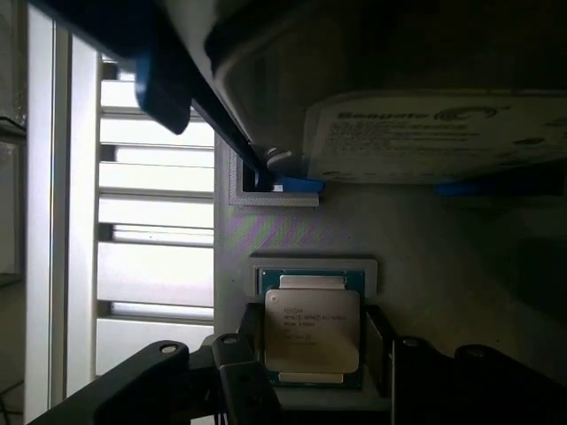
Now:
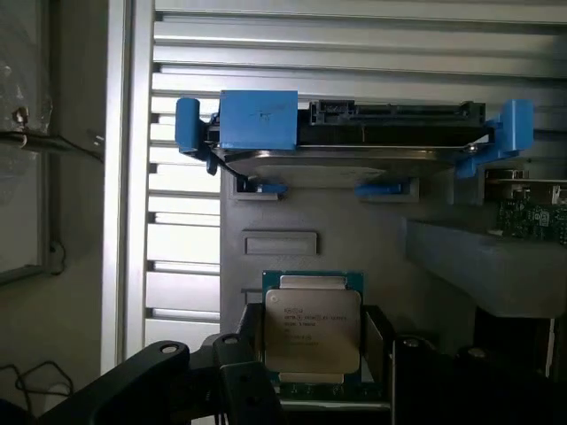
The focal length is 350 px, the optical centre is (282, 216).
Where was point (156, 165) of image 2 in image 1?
[112, 148]
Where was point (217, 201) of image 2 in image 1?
[209, 206]
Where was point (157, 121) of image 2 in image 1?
[114, 79]
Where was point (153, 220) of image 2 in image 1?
[111, 236]
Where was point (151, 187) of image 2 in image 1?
[104, 183]
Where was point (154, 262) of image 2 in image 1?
[111, 302]
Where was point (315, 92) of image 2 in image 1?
hidden
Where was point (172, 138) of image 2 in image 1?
[137, 106]
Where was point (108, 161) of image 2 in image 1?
[35, 142]
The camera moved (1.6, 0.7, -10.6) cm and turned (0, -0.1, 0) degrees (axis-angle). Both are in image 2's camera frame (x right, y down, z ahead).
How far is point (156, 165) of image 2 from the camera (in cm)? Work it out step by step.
In image 1: (112, 148)
Lens distortion: small
Without the rotation = (112, 148) rotated by (0, 0.1, 0) degrees = (113, 148)
Parallax in x = 113 - 156 = -43 px
Pixels from centre = 113 - 282 = -169 px
Depth = (focal length × move right - pixels from centre × move ahead) / parallax = (350 × 1.6 - (-169) × (-10.6)) / (-43) = (560 - 1791.4) / (-43) = -1231.4 / (-43) = 28.6 cm
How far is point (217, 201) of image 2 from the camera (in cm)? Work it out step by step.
In image 1: (209, 206)
Lens distortion: small
Without the rotation = (209, 206) rotated by (0, 0.1, 0) degrees = (210, 206)
Parallax in x = 210 - 217 = -7 px, too small to triangulate
Depth ≈ 28.0 cm
